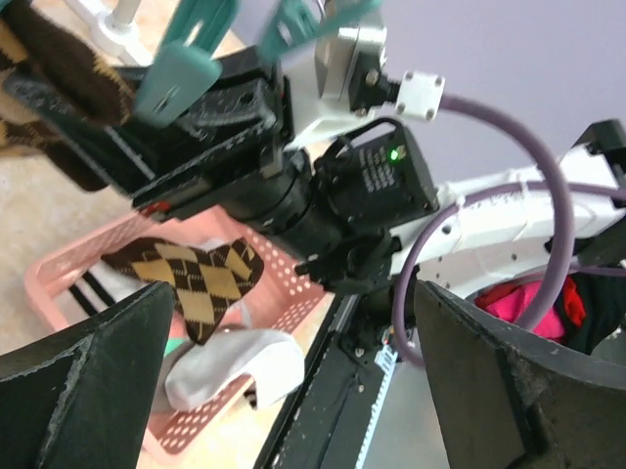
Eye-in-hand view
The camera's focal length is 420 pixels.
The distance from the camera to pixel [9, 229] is 403 millimetres.
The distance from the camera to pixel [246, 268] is 474 millimetres.
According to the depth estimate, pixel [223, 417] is 480 millimetres from the camera.
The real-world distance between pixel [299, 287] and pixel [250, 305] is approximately 70 millimetres.
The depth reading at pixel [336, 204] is 272 millimetres.
